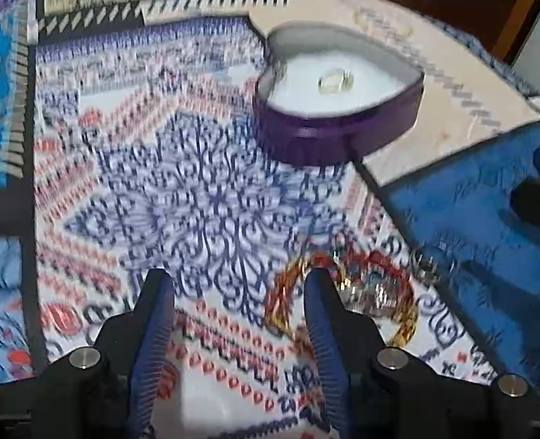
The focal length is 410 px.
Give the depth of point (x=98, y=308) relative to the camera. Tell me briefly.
13.8 centimeters.
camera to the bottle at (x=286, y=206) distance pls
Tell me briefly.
The camera can't see the bottle from here.
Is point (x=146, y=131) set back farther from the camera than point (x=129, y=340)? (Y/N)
Y
